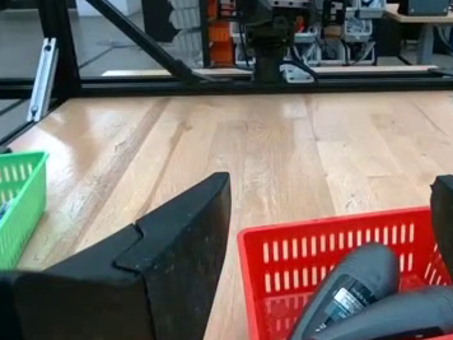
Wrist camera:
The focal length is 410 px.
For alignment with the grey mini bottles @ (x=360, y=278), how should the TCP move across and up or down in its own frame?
right by 0.03m and down by 0.13m
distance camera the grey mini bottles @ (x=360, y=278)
0.26m
